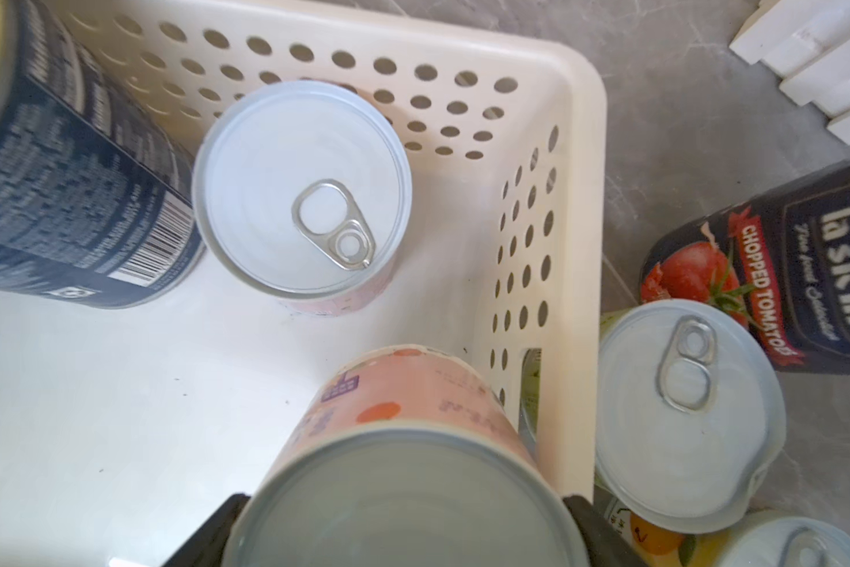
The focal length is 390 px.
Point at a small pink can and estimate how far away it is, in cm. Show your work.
Position in the image: (303, 185)
Edges: (198, 155), (406, 228)
Apparent size = sqrt((406 - 198)**2 + (228 - 155)**2) = 220 px
Actual size ~ 7.7 cm
Distance = focal length * actual size / apparent size = 390 * 7.7 / 220 = 13.7 cm
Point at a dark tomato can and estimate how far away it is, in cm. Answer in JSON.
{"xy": [793, 280], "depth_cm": 13.0}
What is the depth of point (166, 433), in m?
0.181
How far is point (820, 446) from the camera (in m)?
0.203
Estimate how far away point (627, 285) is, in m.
0.208
